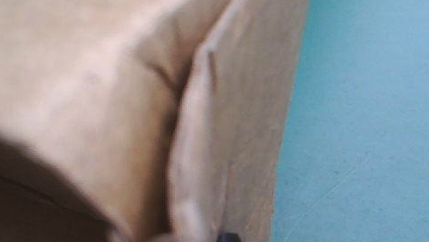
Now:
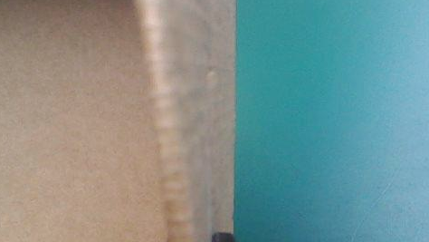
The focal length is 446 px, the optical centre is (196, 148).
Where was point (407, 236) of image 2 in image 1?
[391, 235]
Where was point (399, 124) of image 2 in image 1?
[395, 76]
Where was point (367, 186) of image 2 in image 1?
[335, 148]
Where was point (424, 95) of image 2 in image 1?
out of view
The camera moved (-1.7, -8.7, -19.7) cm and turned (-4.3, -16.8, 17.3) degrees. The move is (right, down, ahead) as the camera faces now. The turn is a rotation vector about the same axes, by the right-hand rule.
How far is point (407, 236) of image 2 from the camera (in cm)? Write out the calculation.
In image 1: (391, 235)
Lens distortion: small
Corrected for the turn = (391, 235) rotated by (4.3, 16.8, -17.3) degrees = (588, 119)
Disparity in x = 588 - 407 = 181 px
Pixels from centre = 588 - 196 = 392 px
Depth = (focal length * move right - pixels from centre * move ahead) / disparity = (446 * (-1.7) - 392 * (-19.7)) / 181 = (-758.2 - (-7722.4)) / 181 = 6964.2 / 181 = 38.5 cm
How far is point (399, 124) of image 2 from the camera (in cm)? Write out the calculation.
In image 1: (395, 76)
Lens distortion: small
Corrected for the turn = (395, 76) rotated by (4.3, 16.8, -17.3) degrees = (540, -68)
Disparity in y = -68 - 124 = -192 px
Pixels from centre = -68 - 148 = -216 px
Depth = (focal length * move down - pixels from centre * move ahead) / disparity = (446 * (-8.7) - (-216) * (-19.7)) / (-192) = (-3880.2 - 4255.2) / (-192) = -8135.4 / (-192) = 42.4 cm
